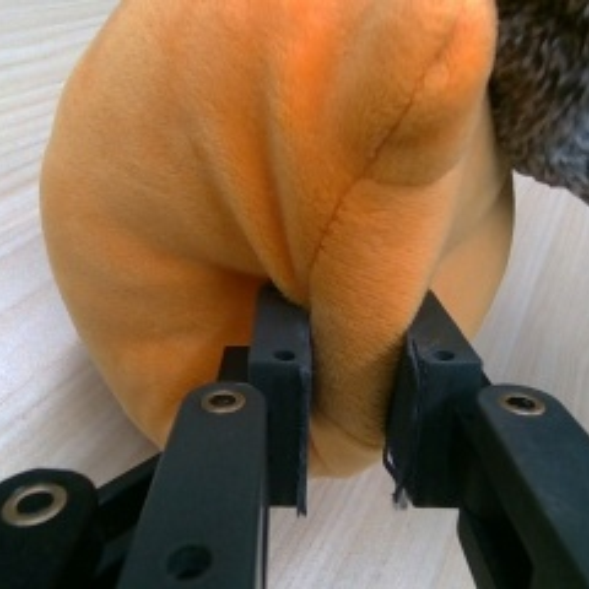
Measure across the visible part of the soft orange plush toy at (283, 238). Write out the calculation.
Real size ≈ 10.0 cm
Edge pixels: (45, 238), (509, 238)
Apparent size = 509 - 45 = 464 px
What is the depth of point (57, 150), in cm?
9.3
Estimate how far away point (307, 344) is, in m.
0.08
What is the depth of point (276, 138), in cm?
7.4
